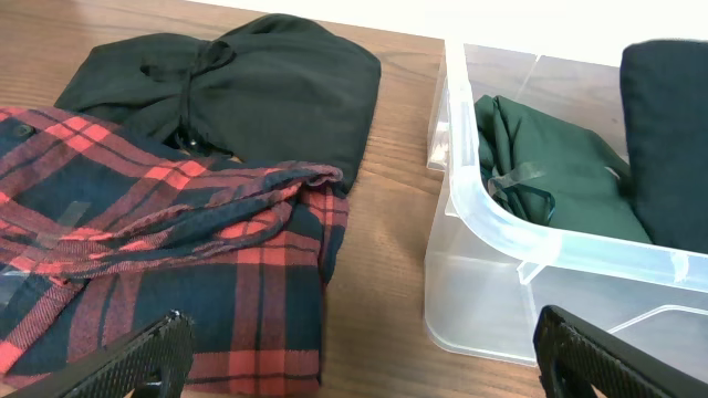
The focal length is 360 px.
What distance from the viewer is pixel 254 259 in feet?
0.708

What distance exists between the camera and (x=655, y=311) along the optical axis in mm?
147

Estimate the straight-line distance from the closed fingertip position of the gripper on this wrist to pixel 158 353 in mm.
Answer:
46

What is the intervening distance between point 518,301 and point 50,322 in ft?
0.759

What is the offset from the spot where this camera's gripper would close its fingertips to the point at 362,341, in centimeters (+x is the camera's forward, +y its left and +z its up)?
(13.0, -0.5, -5.5)

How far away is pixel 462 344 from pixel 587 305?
8.2cm

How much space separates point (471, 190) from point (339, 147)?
0.195m

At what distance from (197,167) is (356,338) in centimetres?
16.8

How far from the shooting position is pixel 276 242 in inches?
8.91

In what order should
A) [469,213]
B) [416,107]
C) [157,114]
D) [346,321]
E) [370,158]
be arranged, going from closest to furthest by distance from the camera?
[469,213], [346,321], [157,114], [370,158], [416,107]

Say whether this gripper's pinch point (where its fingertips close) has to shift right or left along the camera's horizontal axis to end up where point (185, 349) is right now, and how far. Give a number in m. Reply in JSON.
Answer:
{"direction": "left", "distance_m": 0.044}

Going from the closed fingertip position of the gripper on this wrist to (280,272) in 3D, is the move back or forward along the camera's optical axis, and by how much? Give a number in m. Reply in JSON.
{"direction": "forward", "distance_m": 0.118}

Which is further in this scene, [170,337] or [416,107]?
[416,107]

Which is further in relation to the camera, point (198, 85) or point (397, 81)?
point (397, 81)

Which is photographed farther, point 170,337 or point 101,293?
point 101,293

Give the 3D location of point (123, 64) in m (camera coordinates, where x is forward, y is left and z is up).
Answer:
(0.336, 0.220, 0.128)

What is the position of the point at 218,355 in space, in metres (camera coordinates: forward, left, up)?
(0.186, 0.072, -0.081)

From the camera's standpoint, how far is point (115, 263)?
198 millimetres

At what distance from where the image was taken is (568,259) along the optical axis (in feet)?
0.367

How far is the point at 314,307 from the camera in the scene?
0.208 meters

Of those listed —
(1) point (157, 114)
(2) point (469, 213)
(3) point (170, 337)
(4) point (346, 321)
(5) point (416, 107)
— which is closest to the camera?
(3) point (170, 337)

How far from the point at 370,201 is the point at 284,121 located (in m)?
0.100

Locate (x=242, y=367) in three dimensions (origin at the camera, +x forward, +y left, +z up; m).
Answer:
(0.187, 0.059, -0.088)

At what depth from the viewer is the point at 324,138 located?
30.5cm

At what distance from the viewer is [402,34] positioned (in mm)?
555

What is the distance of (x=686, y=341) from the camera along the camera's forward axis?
0.525ft

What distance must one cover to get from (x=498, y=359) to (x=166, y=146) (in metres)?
0.281
